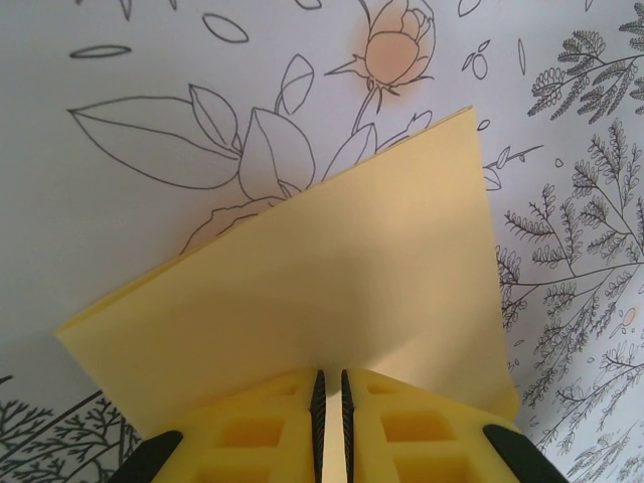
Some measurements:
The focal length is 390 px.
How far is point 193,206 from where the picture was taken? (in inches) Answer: Roughly 2.7 inches from the viewpoint.
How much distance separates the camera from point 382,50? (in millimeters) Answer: About 77 millimeters.
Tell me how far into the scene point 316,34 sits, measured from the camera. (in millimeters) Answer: Around 70 millimeters.
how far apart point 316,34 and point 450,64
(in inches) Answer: Approximately 1.3 inches.
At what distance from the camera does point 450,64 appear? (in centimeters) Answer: Looks like 8.6 centimeters.
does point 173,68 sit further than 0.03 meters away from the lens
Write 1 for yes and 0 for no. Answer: 1
